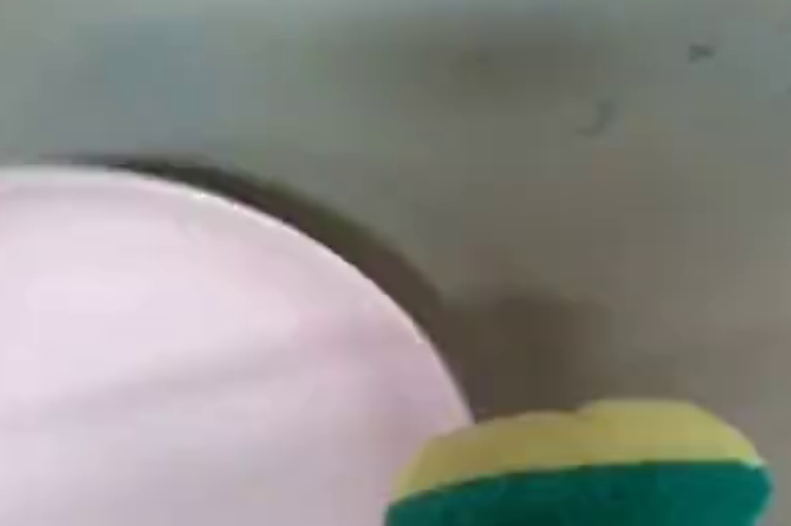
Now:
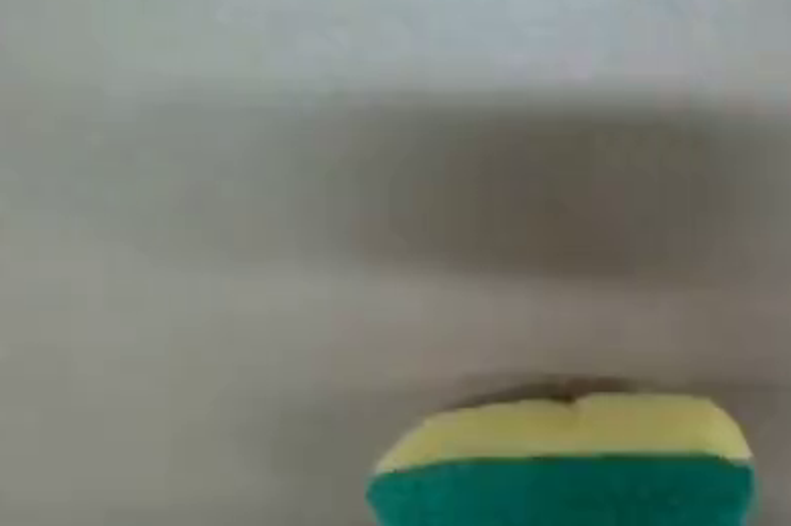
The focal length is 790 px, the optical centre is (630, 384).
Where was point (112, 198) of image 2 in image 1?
[715, 286]
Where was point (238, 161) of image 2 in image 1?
[780, 249]
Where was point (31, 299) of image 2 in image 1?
[671, 352]
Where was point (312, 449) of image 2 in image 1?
out of view
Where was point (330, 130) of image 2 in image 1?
out of view
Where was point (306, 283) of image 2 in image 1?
out of view
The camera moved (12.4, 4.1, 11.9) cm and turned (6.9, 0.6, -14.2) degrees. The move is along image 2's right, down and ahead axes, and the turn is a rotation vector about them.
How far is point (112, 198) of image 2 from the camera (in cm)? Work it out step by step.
Same point in image 1: (715, 286)
Lens distortion: small
Corrected for the turn = (715, 286) rotated by (-6.9, -0.6, 14.2) degrees = (716, 403)
Parallax in x = 716 − 112 = 604 px
Pixels from centre = 716 − 630 = 86 px
Depth = (focal length × move right − pixels from centre × move ahead) / parallax = (790 × 12.4 − 86 × 11.9) / 604 = (9796 − 1023.4) / 604 = 8772.6 / 604 = 14.5 cm
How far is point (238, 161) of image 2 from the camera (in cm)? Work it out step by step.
Same point in image 1: (780, 249)
Lens distortion: small
Corrected for the turn = (780, 249) rotated by (-6.9, -0.6, 14.2) degrees = (787, 384)
Parallax in x = 787 − 238 = 549 px
Pixels from centre = 787 − 630 = 157 px
Depth = (focal length × move right − pixels from centre × move ahead) / parallax = (790 × 12.4 − 157 × 11.9) / 549 = (9796 − 1868.3) / 549 = 7927.7 / 549 = 14.4 cm
